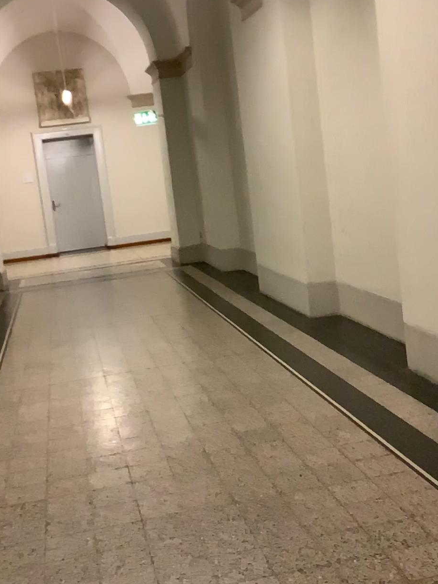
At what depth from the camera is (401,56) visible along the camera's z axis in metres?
4.40

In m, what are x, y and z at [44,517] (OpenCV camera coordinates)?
(-0.76, 0.97, 3.32)

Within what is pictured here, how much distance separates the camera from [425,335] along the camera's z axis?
458 centimetres

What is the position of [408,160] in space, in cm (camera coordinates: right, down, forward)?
(111, -77, 450)

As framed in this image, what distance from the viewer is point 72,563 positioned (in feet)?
9.55

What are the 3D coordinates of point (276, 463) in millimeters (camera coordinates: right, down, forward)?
(265, 804, 3657)

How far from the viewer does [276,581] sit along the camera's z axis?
2.66 m

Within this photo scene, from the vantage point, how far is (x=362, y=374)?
4835 mm

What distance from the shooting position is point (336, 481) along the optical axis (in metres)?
3.40

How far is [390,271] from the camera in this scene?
502 centimetres

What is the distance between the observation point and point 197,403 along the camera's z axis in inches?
184

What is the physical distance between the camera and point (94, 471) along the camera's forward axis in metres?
3.77
